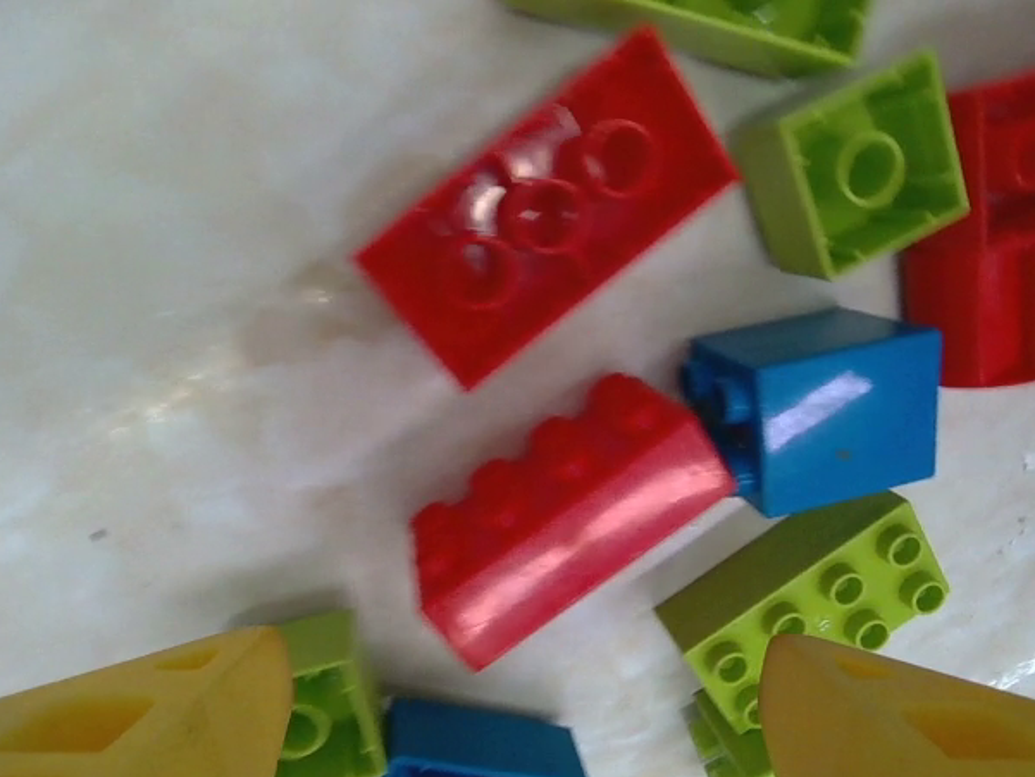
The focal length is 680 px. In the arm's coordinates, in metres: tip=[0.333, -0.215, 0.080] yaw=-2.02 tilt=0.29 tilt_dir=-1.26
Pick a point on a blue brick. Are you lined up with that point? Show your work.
Blue brick: at (817, 404)
Where the gripper would land: (488, 557)
Gap right in the picture ≈ 0.063 m
Gap up in the picture ≈ 0.027 m
Picture right, in the arm's axes = (cos(yaw), sin(yaw)) = (cos(-2.02), sin(-2.02)) = (-0.434, -0.901)
Picture up, in the arm's axes = (-sin(yaw), cos(yaw)) = (0.901, -0.434)
Move = gap right × picture right + gap up × picture up = 0.063 × (-0.434, -0.901) + 0.027 × (0.901, -0.434) = (-0.003, -0.068) m
Goal = tip + move = (0.333, -0.215) + (-0.003, -0.068) = (0.330, -0.283) m
Length of the move = √((-0.003)² + (-0.068)²) = 0.068 m
Lined up (within 0.02 m)? 0.068 ≥ 0.02, so no
